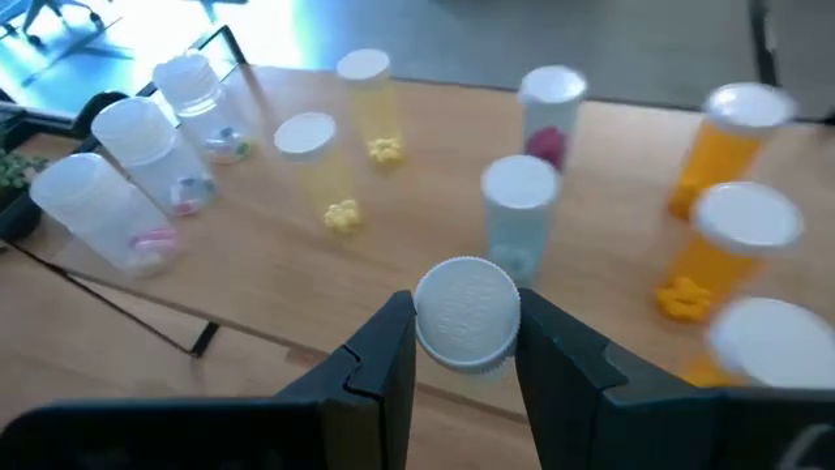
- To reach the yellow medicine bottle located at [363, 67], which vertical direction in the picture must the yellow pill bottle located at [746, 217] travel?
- up
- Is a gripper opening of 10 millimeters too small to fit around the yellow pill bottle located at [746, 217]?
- yep
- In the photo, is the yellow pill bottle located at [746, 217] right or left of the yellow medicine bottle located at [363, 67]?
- right
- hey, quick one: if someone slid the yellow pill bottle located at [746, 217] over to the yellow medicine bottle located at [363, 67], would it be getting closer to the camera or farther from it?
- farther
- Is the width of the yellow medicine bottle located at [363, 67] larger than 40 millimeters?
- nope
